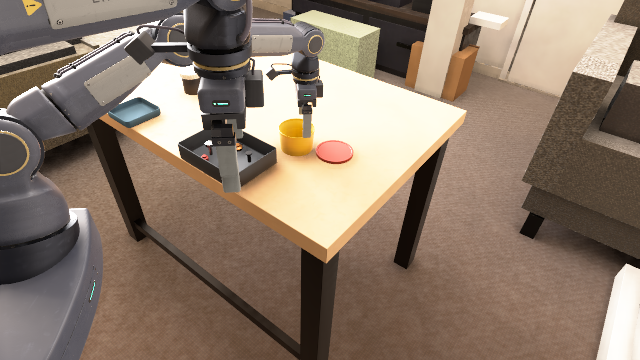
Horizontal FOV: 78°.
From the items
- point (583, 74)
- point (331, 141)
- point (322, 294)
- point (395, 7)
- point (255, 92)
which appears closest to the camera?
point (255, 92)

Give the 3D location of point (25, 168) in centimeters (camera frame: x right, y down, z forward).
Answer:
(-45.7, -1.8, 61.0)

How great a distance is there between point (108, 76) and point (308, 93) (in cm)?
44.6

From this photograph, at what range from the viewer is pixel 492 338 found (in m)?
1.56

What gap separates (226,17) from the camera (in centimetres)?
38.5

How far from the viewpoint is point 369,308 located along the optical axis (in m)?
1.65

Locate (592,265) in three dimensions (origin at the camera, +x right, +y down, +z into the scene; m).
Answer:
(1.298, 0.407, 1.872)

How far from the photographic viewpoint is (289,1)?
4479 millimetres

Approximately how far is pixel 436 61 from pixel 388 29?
1.726ft

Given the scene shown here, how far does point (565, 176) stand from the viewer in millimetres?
1729

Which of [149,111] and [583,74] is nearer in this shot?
[149,111]

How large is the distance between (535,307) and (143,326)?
1.62 m

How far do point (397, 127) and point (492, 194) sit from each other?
1.27 meters

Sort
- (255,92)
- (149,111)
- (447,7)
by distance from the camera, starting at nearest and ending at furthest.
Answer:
(255,92) < (149,111) < (447,7)

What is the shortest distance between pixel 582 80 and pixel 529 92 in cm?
194.0

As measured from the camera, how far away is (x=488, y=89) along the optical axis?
129.49 inches

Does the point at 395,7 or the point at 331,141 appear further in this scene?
the point at 395,7

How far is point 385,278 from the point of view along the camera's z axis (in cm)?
177.0

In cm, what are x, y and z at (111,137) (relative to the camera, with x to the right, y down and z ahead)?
(-81.9, -16.7, 154.4)

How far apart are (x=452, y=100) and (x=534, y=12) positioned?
0.90m

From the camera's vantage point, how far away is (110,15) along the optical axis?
0.994ft

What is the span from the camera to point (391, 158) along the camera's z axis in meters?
1.12

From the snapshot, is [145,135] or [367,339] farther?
[367,339]
